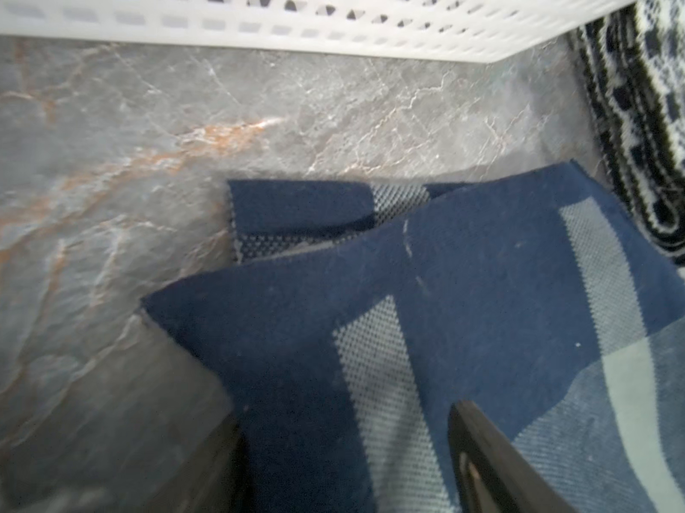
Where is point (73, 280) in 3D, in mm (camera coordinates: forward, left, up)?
(84, 77, -6)

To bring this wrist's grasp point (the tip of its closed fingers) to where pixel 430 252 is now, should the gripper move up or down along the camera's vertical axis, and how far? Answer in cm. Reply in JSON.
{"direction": "up", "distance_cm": 5.1}

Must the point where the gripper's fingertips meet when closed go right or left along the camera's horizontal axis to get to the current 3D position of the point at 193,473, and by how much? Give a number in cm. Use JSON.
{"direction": "left", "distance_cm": 3.6}

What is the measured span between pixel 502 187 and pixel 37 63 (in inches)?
7.10

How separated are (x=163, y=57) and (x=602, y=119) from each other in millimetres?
294

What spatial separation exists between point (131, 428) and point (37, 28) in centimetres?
11.2

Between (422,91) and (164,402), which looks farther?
(422,91)

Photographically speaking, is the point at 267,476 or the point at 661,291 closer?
the point at 267,476

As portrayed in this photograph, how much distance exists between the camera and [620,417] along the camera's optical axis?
0.158m

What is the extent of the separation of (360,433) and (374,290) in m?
0.043

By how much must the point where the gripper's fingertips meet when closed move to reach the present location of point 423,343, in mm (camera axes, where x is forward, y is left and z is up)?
(12, -29, 19)

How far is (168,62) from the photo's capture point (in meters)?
0.100

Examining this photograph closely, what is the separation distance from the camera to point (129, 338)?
0.088 metres

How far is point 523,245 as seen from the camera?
13.9 centimetres

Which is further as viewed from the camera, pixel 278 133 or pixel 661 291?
pixel 661 291

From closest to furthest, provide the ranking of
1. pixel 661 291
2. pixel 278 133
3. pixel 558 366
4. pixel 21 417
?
pixel 21 417, pixel 278 133, pixel 558 366, pixel 661 291

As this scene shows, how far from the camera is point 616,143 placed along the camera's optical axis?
0.218 metres

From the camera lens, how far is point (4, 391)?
0.076 m

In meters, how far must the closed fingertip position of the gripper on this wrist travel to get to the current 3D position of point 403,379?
0.022

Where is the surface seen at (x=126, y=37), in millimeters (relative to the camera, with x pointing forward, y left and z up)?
(92, 69, 66)

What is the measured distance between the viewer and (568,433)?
0.136m

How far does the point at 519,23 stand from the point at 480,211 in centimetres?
7.9

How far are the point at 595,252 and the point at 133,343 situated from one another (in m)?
0.212

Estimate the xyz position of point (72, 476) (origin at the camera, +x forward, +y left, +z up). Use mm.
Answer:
(79, 73, -56)

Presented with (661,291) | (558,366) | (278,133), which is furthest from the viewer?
(661,291)

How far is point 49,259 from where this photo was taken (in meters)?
0.082

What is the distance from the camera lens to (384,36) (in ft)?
0.376
